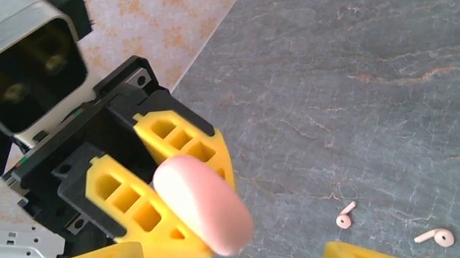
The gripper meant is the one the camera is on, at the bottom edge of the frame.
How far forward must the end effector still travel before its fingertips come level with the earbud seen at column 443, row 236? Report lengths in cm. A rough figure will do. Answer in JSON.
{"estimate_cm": 16}

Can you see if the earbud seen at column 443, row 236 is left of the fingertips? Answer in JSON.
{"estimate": false}

